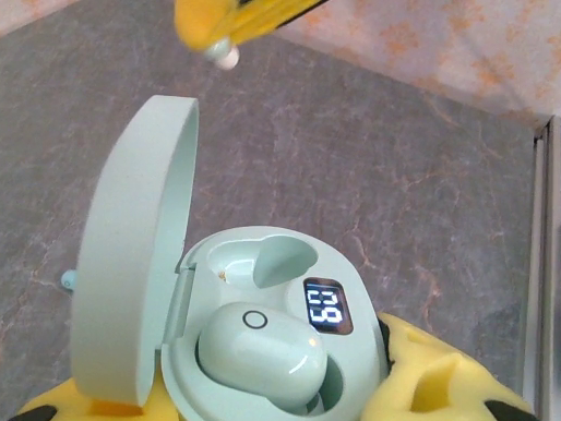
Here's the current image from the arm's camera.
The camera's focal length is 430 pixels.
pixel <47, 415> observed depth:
0.059 m.
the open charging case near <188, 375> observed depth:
0.066 m.
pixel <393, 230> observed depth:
0.438 m.
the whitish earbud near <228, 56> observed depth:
0.199 m.
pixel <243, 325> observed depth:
0.069 m.
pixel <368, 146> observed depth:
0.519 m.
